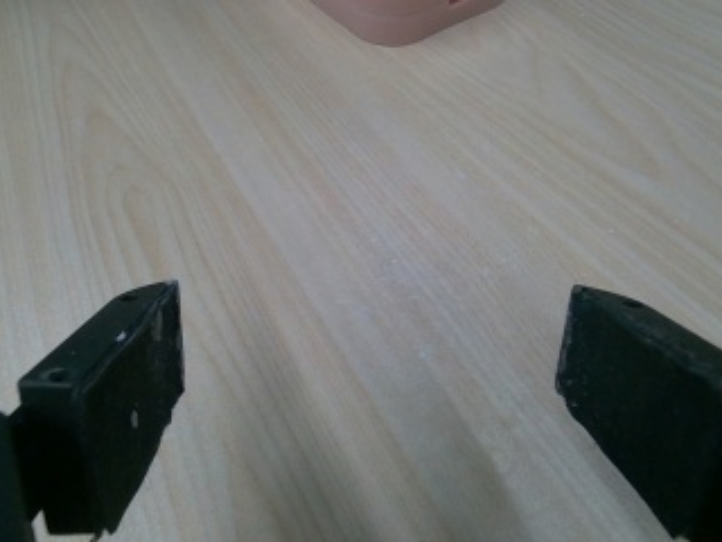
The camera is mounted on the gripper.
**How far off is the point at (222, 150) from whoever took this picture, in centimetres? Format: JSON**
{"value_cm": 18.3}

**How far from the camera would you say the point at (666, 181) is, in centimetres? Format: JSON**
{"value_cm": 17.8}

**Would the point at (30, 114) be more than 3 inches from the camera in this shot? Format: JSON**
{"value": true}

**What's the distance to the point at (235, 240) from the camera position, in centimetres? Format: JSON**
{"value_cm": 16.1}

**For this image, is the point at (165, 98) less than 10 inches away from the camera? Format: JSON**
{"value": true}

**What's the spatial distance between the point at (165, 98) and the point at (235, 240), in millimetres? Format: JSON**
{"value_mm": 83}

